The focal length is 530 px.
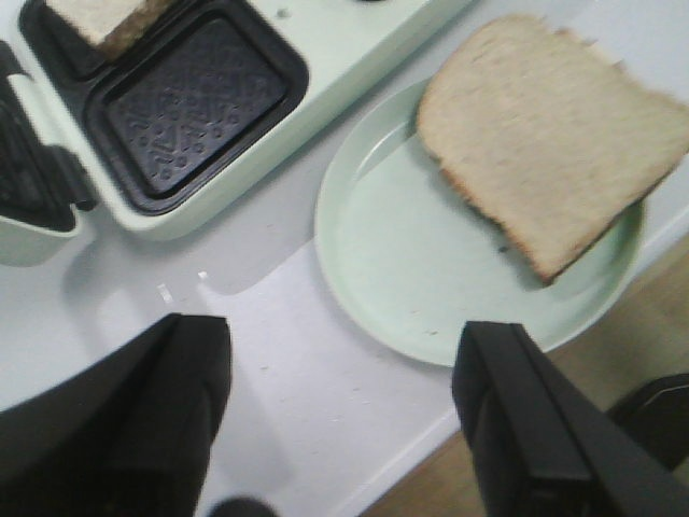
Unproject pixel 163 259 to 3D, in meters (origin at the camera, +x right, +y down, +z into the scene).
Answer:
(-0.128, 0.017, 0.371)

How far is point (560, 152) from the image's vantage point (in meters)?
0.296

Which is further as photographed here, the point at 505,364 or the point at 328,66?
the point at 328,66

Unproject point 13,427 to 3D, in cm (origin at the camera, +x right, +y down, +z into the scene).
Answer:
(-4.3, 2.5, 6.9)

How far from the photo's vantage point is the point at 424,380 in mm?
301

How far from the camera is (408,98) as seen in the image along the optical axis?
0.346 metres

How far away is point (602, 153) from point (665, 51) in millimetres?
106

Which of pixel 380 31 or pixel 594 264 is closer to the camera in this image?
pixel 594 264

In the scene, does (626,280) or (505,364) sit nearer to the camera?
(505,364)

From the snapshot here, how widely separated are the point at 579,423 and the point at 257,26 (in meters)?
0.326

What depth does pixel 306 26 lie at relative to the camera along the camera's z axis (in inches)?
13.20

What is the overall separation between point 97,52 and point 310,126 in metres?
0.166

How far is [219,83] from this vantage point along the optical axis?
0.345m

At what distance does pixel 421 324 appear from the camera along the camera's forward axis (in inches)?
12.05

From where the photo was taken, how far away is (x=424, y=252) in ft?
1.054

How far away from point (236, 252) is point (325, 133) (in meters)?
0.105

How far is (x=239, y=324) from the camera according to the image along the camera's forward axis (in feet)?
1.115

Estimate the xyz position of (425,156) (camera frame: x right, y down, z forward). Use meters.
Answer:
(0.052, -0.051, 0.344)

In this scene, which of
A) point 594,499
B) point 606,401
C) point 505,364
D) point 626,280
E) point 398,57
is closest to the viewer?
point 594,499

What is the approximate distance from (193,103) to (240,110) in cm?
3.5

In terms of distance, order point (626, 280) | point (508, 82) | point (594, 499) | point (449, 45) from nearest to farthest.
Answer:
point (594, 499) < point (626, 280) < point (508, 82) < point (449, 45)

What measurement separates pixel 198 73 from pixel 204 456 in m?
0.306

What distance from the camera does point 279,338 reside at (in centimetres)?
33.0
